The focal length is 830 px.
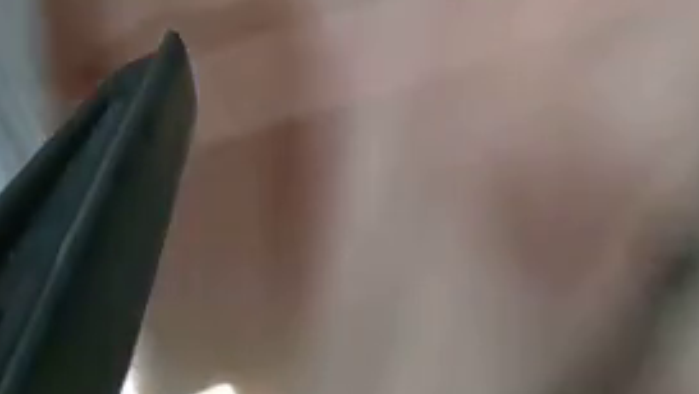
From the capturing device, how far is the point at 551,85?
2.071ft

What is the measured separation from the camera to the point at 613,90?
62.6 cm

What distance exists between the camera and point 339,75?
0.65 metres

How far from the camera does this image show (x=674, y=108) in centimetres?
63.3

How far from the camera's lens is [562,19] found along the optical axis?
0.58 metres

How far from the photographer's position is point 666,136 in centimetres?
66.6

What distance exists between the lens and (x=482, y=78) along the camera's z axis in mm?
633
